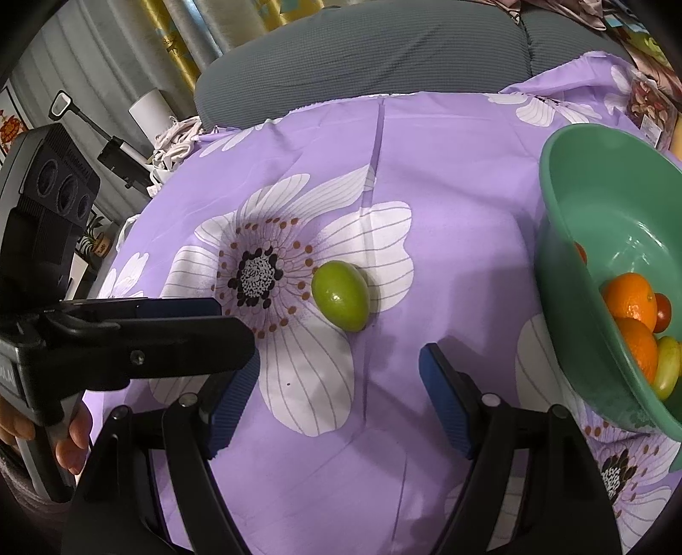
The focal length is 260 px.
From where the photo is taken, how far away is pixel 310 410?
5.50 inches

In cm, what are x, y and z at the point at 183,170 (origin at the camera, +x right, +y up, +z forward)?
(-34.3, 23.5, 45.3)

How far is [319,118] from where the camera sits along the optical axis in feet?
1.184

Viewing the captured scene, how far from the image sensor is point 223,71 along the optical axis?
425 millimetres

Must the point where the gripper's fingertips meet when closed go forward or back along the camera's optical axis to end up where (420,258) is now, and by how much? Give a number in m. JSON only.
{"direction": "forward", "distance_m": 0.025}

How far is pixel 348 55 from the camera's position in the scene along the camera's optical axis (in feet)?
1.154

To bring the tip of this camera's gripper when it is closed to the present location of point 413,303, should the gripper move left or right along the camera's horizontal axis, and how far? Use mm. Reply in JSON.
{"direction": "right", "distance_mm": 41}

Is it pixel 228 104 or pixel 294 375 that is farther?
pixel 228 104

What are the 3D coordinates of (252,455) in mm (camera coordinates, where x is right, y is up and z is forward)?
(-56, -109, 129)

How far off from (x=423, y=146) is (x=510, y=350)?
0.727ft

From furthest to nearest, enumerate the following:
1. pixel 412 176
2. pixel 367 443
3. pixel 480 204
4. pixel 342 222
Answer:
pixel 412 176
pixel 342 222
pixel 480 204
pixel 367 443

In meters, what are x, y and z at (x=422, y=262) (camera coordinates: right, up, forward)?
(0.048, 0.010, 0.153)

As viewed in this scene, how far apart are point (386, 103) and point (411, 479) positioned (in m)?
0.432

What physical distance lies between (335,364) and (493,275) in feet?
0.342

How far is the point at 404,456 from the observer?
107mm

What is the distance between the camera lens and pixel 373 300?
0.164 m

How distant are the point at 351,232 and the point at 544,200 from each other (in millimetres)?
120

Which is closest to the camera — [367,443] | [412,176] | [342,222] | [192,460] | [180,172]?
[192,460]

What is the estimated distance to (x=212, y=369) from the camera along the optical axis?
0.071m

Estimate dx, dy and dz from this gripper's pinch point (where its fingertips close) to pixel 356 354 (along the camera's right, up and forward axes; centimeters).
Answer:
(0.7, -0.9, 2.2)

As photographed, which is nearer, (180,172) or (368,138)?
(368,138)

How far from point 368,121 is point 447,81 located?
21.1 cm

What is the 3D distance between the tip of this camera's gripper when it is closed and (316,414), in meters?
0.046

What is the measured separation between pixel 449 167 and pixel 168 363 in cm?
24.5

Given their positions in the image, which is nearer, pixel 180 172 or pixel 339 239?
pixel 339 239

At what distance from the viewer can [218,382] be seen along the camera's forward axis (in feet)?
0.266

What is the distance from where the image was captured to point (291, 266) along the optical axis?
19.2cm
